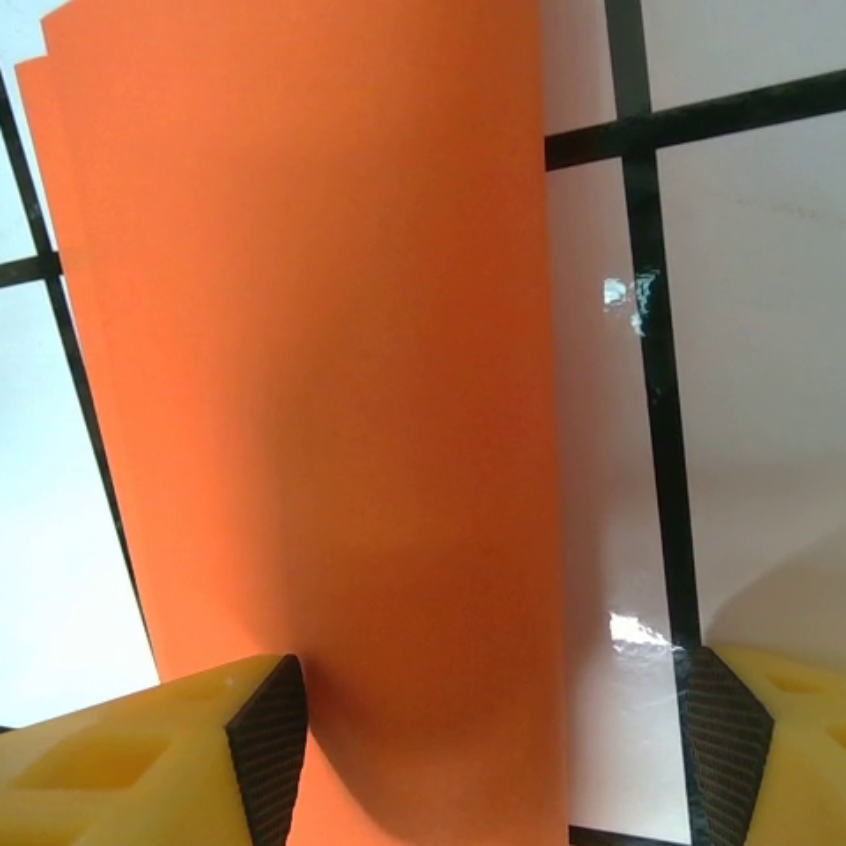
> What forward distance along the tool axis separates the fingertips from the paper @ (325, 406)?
1.9 centimetres more.
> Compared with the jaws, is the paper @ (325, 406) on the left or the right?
Left.
